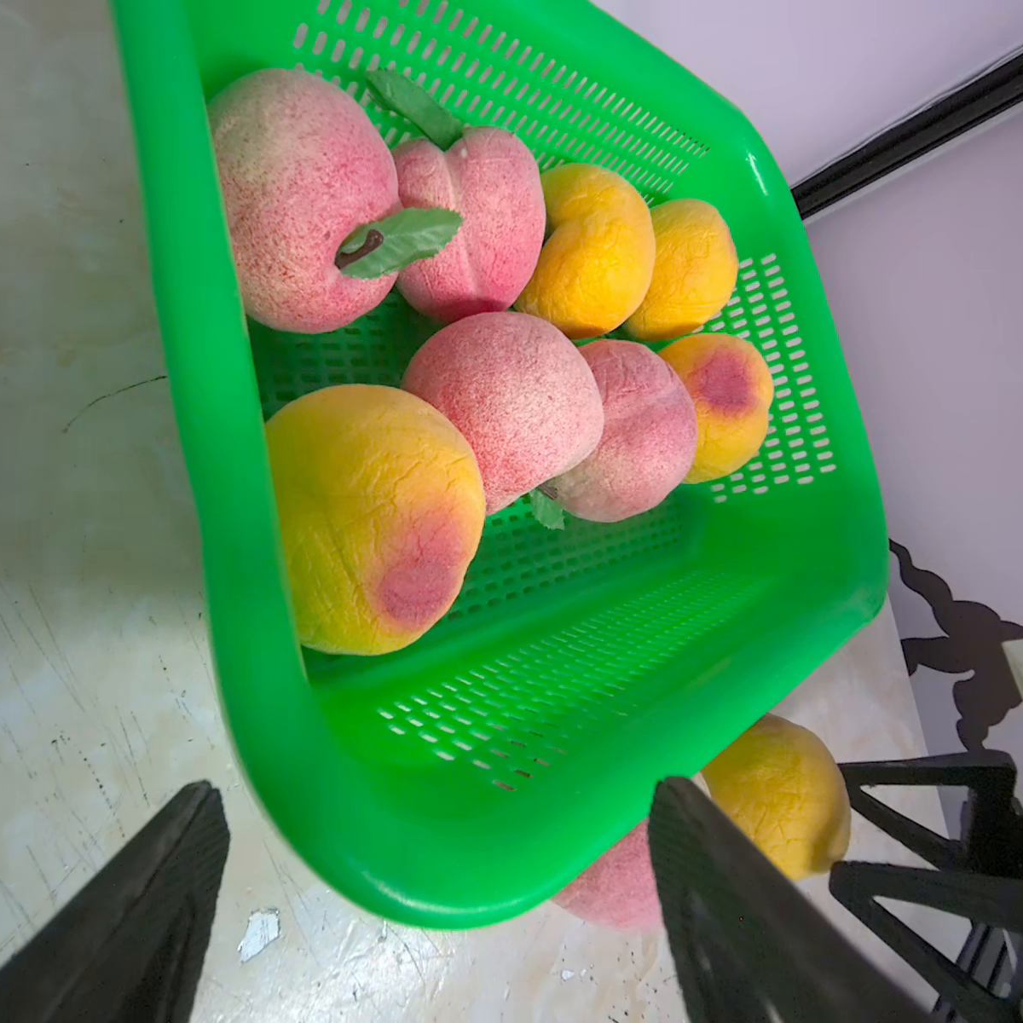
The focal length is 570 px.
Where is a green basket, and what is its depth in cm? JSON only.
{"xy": [450, 769], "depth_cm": 15.6}
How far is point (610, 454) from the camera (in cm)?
24.3
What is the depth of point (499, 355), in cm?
19.5
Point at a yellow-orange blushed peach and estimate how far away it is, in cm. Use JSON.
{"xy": [382, 509], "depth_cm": 14.4}
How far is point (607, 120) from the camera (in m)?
0.256
